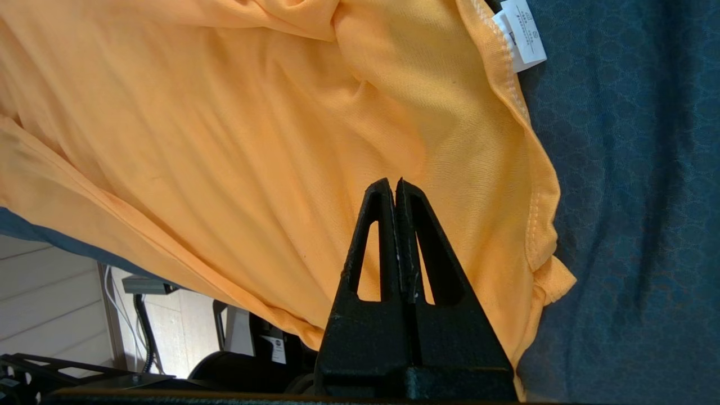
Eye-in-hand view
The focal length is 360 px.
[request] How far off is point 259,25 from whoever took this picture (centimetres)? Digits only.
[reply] 19.4
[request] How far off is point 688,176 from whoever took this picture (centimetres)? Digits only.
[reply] 13.5
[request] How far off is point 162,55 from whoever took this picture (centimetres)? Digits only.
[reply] 24.0
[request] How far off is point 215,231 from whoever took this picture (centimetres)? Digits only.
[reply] 26.5
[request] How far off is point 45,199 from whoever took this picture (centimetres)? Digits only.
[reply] 34.6
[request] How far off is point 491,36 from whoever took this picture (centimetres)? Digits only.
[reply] 14.4
